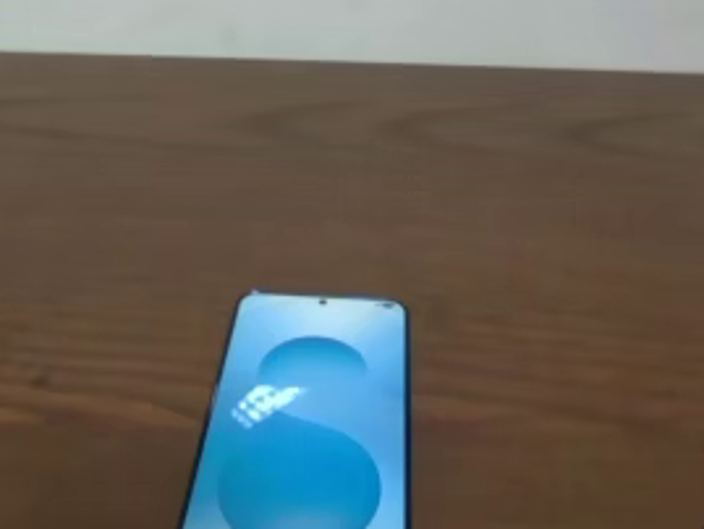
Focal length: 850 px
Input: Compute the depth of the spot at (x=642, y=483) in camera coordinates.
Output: Around 31.3 centimeters.
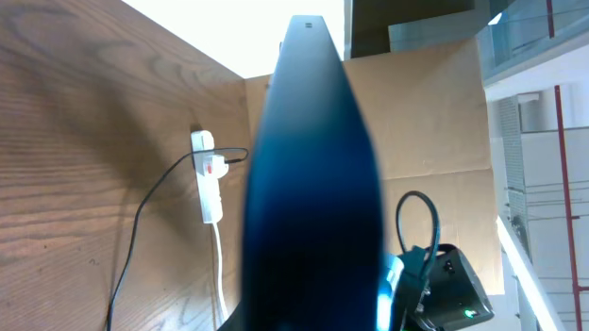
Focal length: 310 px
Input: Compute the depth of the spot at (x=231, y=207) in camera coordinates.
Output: Around 83.9 centimeters.
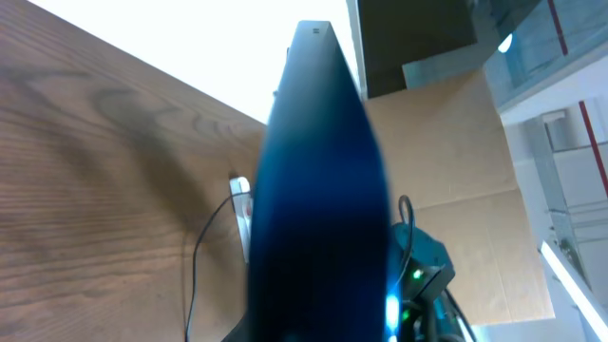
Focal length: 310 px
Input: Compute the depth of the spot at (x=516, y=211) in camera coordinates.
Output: Around 95.7 centimeters.
